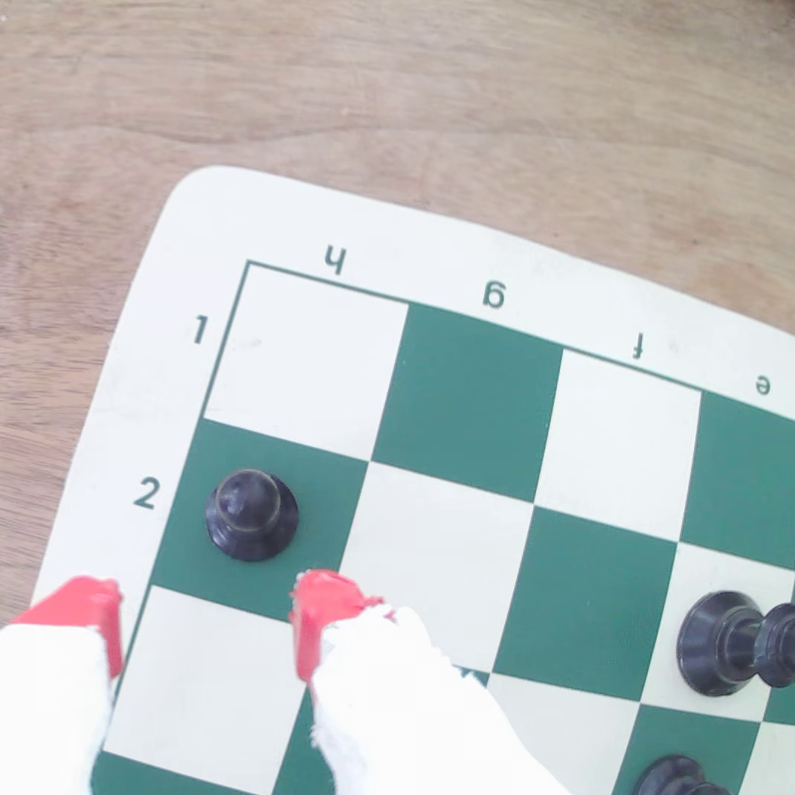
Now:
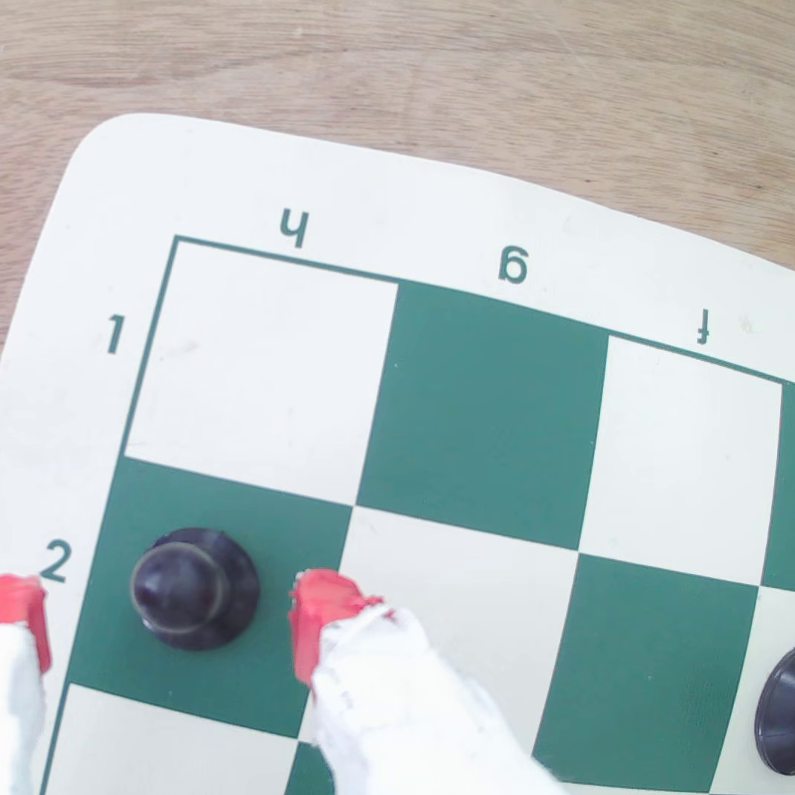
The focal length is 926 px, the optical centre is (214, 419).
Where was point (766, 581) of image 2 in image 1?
[684, 539]
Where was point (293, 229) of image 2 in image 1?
[334, 261]
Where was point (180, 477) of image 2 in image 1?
[244, 435]
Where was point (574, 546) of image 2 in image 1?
[531, 499]
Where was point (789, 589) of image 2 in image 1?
[703, 546]
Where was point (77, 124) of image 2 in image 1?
[174, 170]
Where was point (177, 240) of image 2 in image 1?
[248, 263]
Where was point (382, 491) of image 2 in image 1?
[391, 452]
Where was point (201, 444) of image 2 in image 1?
[261, 412]
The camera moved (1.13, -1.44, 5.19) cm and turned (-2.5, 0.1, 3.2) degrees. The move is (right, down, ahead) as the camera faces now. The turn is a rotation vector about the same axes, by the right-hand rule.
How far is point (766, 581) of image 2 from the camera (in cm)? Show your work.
Match in image 1: (684, 539)
Lens distortion: too large to triangulate
Depth by eye ≈ 12.7 cm
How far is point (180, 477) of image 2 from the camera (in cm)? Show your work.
Match in image 1: (244, 435)
Lens distortion: small
Without the rotation = (244, 435) rotated by (2.5, -0.1, -3.2) degrees = (242, 393)
Shift in y = 393 − 477 = -84 px
Pixels from centre = 393 − 419 = -26 px
Depth = (focal length × move down − pixels from centre × move ahead) / shift = (926 × (-1.44) − (-26) × 5.19) / (-84) = (-1333.44 − (-134.94)) / (-84) = -1198.5 / (-84) = 14.3 cm
